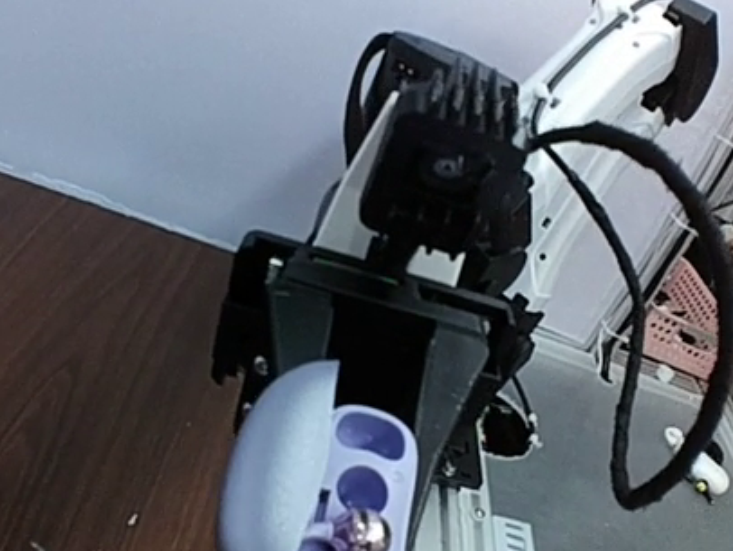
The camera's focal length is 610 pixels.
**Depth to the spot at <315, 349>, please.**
170 mm

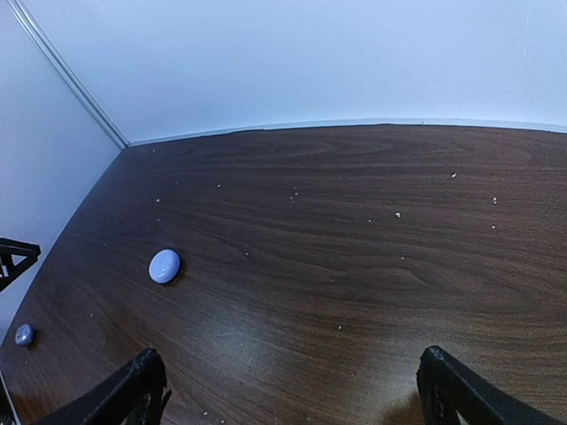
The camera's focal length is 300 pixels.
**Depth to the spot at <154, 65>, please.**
517 mm

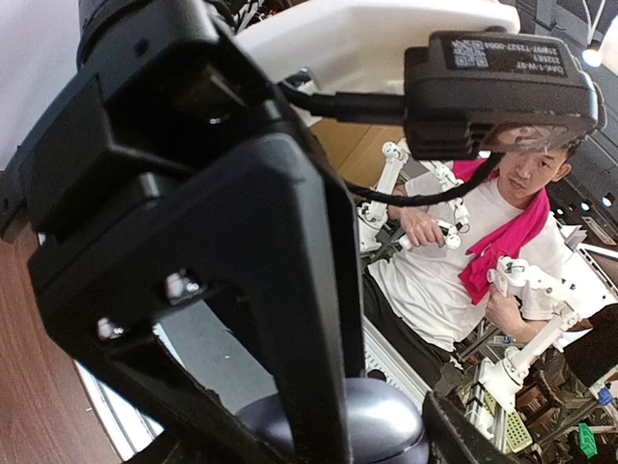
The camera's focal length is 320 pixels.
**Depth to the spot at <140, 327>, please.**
63 mm

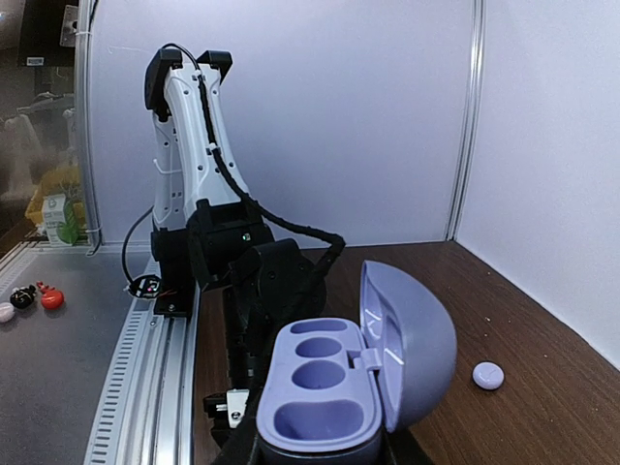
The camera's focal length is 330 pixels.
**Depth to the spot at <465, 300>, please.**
621 mm

